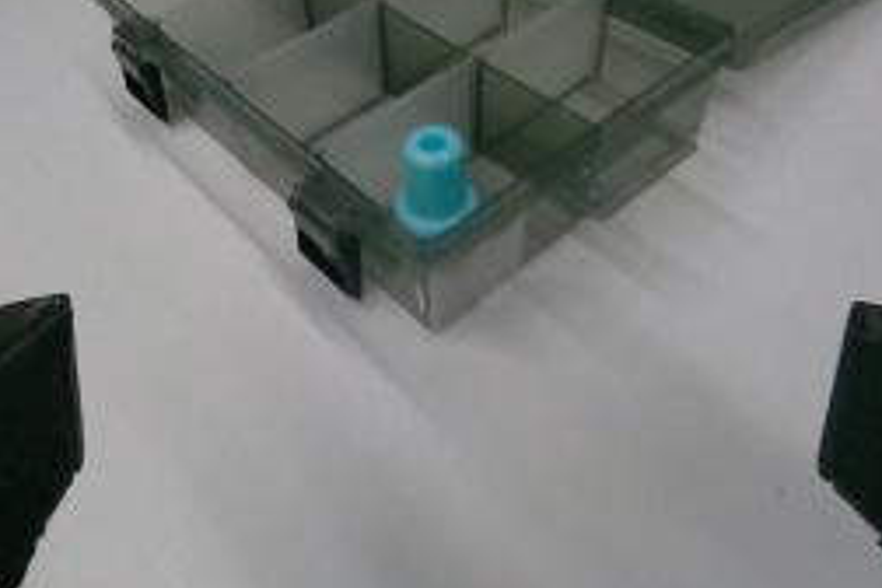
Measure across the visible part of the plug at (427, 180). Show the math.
Actual span ~ 2.2 cm
Edges: (396, 189), (467, 171)
Span in pixels = sqrt((467 - 396)**2 + (189 - 171)**2) = 73 px
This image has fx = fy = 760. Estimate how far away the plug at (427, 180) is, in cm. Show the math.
Depth = focal length * actual span / span in pixels = 760 * 2.2 / 73 = 22.9 cm
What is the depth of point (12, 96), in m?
0.32
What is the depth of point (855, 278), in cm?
21.6
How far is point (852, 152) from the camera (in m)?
0.25
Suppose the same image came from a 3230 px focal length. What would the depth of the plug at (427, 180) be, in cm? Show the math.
Depth = focal length * actual span / span in pixels = 3230 * 2.2 / 73 = 97.3 cm
